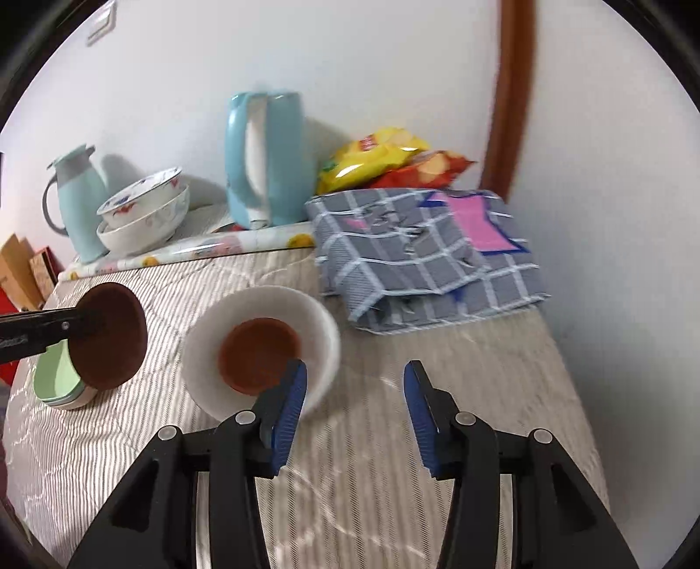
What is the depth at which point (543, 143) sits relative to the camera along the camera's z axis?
328mm

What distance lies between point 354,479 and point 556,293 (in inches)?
16.70

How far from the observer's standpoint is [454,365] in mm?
239

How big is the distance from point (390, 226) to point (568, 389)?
276mm

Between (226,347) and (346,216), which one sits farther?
(346,216)

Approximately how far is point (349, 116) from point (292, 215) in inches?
8.73

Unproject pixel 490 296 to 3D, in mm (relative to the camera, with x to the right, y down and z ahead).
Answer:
(151, -1, 276)

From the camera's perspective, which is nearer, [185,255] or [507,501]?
[507,501]

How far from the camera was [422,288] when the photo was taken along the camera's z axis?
0.256 m

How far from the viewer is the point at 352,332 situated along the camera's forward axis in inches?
10.41

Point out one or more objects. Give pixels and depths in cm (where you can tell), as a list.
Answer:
- white bowl (262, 303): 22.2 cm
- held brown dish (109, 336)
- reddish-brown dish (258, 355): 20.1 cm

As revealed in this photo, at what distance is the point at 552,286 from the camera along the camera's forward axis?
1.239 ft

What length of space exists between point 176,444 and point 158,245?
1.372ft

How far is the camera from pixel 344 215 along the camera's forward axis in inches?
11.72

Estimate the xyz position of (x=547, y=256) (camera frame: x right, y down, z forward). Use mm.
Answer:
(338, -73, 385)

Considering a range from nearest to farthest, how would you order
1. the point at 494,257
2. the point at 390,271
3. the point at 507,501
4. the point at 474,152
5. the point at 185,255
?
the point at 507,501 → the point at 390,271 → the point at 494,257 → the point at 185,255 → the point at 474,152

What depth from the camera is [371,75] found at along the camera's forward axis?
0.347 metres

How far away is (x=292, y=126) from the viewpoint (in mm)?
301
